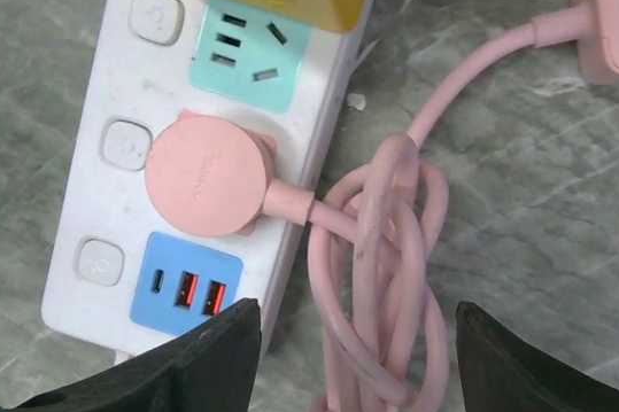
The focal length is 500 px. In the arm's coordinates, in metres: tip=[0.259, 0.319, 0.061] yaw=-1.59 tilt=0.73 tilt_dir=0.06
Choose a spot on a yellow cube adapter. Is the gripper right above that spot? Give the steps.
Yellow cube adapter: at (320, 0)
Where the gripper would land: (356, 310)
Error right in the image: about -0.009 m
Error up in the image: about 0.087 m
Image right, in the arm's axes = (cos(yaw), sin(yaw)) = (cos(-1.59), sin(-1.59)) = (-0.019, -1.000)
Image up, in the arm's axes = (-sin(yaw), cos(yaw)) = (1.000, -0.019)
Move = error right * image right + error up * image up = -0.009 * (-0.019, -1.000) + 0.087 * (1.000, -0.019) = (0.087, 0.007) m
New position = tip + move = (0.259, 0.319) + (0.087, 0.007) = (0.346, 0.326) m
Length of the move = sqrt(0.087^2 + 0.007^2) = 0.087 m
Lined up (within 0.02 m)? 0.087 >= 0.02, so no
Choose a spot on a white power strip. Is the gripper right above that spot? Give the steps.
White power strip: at (152, 75)
Where the gripper would land: (356, 310)
Error right in the image: about -0.067 m
Error up in the image: about 0.073 m
Image right, in the arm's axes = (cos(yaw), sin(yaw)) = (cos(-1.59), sin(-1.59)) = (-0.019, -1.000)
Image up, in the arm's axes = (-sin(yaw), cos(yaw)) = (1.000, -0.019)
Move = error right * image right + error up * image up = -0.067 * (-0.019, -1.000) + 0.073 * (1.000, -0.019) = (0.074, 0.066) m
New position = tip + move = (0.259, 0.319) + (0.074, 0.066) = (0.333, 0.385) m
Length of the move = sqrt(0.074^2 + 0.066^2) = 0.099 m
Lined up (within 0.02 m)? 0.099 >= 0.02, so no
